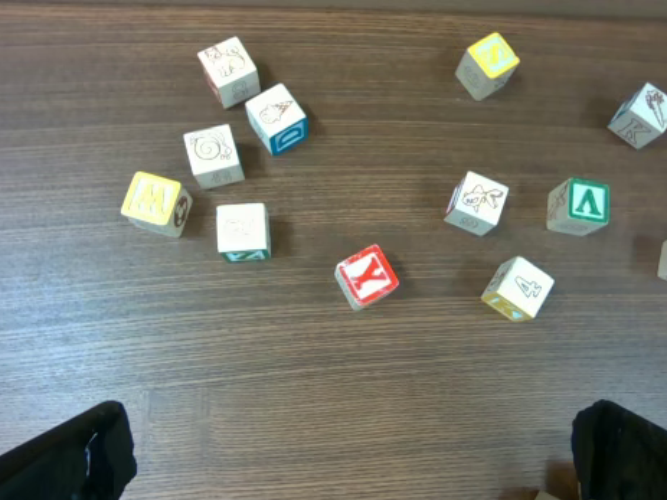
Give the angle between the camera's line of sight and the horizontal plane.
75°

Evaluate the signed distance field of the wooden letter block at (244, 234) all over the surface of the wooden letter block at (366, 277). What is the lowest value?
44 millimetres

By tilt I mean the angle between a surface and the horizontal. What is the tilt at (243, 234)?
3°

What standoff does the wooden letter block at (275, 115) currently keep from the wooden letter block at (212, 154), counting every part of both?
15 millimetres

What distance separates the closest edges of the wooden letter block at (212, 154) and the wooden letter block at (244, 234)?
24 millimetres

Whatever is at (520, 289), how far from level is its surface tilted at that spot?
2°

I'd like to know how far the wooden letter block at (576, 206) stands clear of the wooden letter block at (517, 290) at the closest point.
43 millimetres

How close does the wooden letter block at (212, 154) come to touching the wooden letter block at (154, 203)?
11 millimetres

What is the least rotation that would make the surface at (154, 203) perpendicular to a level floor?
87°

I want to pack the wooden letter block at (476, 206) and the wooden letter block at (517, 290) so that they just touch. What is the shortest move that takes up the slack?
24 millimetres

